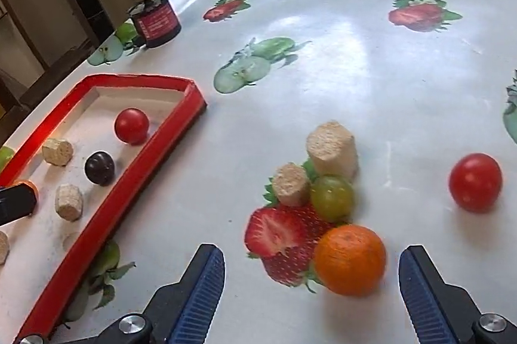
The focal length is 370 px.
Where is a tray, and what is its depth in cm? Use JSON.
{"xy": [16, 299], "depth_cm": 21.8}
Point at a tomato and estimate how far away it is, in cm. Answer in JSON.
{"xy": [477, 175], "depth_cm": 18.1}
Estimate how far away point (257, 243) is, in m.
0.21
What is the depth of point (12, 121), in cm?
146.1
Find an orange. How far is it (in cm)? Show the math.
Pixel: (351, 253)
Edges: (313, 257), (385, 262)
Size in pixels = sqrt((385 - 313)**2 + (262 - 257)**2) = 72 px
True size ~ 3.5 cm
Distance = focal length * true size / size in pixels = 370 * 3.5 / 72 = 18.0 cm
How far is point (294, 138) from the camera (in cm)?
26.5
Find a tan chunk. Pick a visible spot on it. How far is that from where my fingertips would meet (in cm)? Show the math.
Where the fingertips would meet: pixel (312, 258), depth ~ 12.9 cm
Tan chunk: pixel (331, 146), depth ~ 21.2 cm
Forward = object depth - fingertip depth = 21.2 - 12.9 = 8.3 cm
Right of the fingertips ~ 1.1 cm
Down from the fingertips ~ -4.3 cm
Straight-line distance = sqrt(forward**2 + right**2 + down**2) = sqrt(8.3**2 + 1.1**2 + (-4.3)**2) = 9.4 cm
